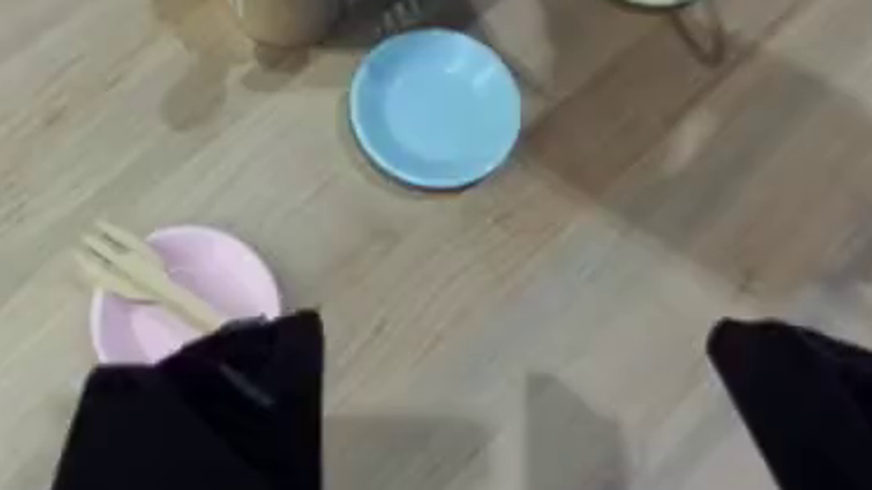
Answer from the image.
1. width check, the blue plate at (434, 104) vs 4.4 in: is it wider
No
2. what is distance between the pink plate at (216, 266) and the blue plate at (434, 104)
Around 5.0 in
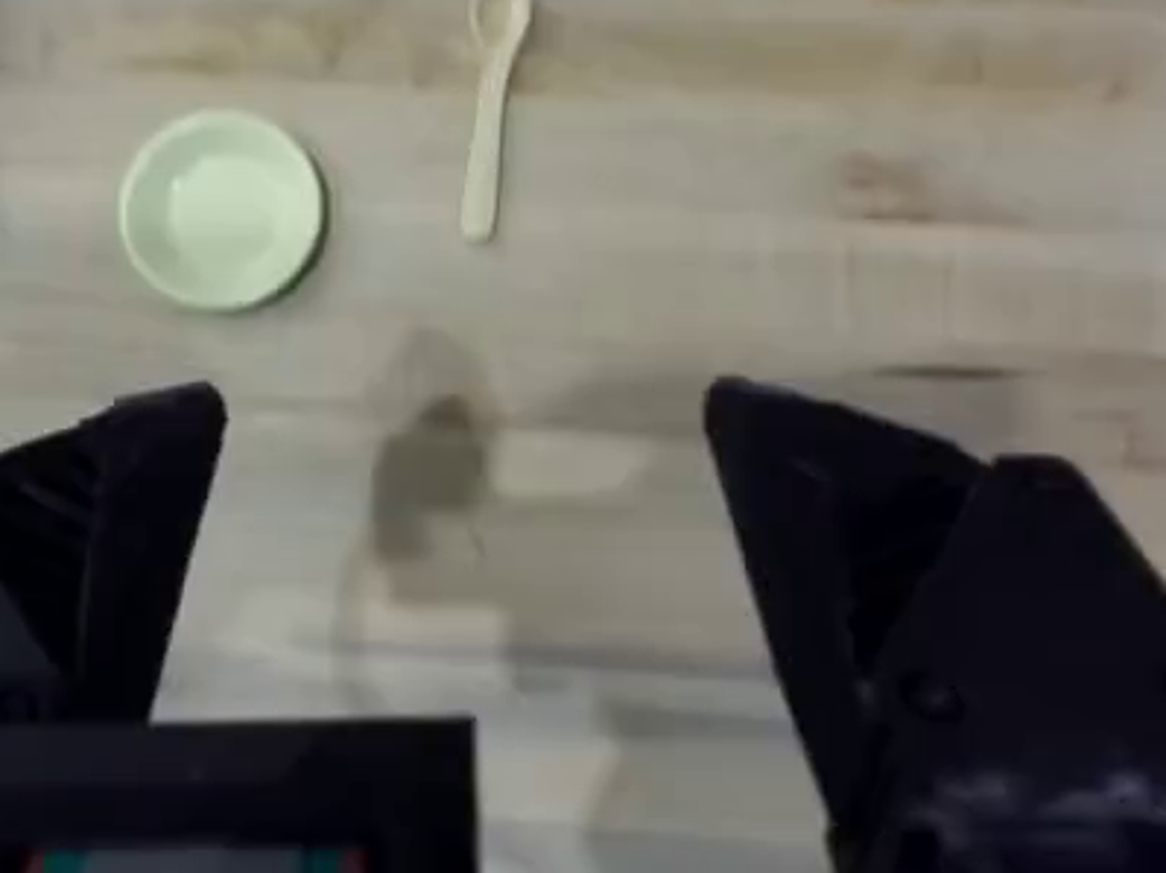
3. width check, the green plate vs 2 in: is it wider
Yes
